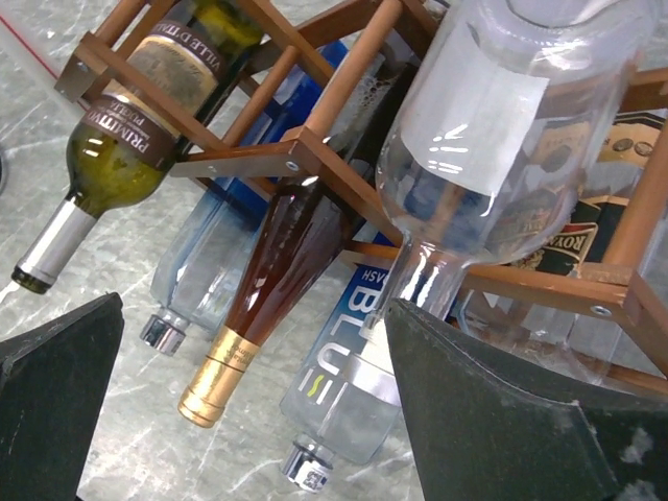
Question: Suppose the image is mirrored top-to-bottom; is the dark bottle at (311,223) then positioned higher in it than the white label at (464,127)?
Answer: yes

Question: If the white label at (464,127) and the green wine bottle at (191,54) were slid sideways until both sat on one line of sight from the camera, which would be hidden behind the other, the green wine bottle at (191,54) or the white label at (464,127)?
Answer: the green wine bottle

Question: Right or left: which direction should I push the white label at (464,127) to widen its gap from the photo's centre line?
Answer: right

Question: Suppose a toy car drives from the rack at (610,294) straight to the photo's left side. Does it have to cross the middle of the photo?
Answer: yes

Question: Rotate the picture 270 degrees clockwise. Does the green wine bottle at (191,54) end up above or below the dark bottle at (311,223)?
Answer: below

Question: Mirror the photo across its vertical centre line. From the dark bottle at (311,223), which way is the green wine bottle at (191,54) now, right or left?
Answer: right

